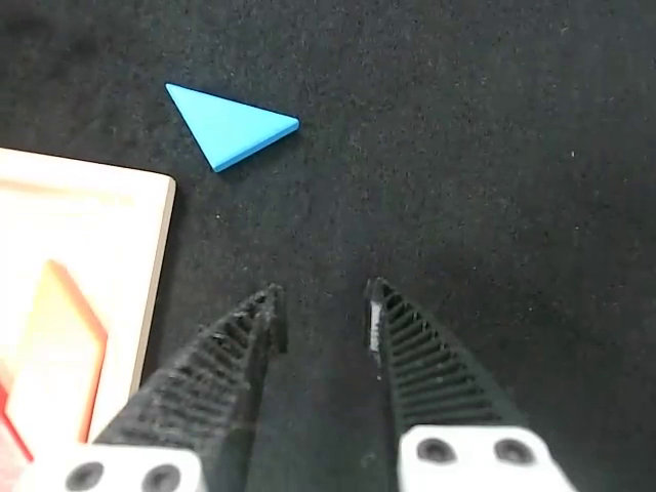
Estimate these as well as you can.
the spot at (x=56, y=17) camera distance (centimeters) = 17.1
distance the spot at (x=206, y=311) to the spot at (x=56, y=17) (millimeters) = 121
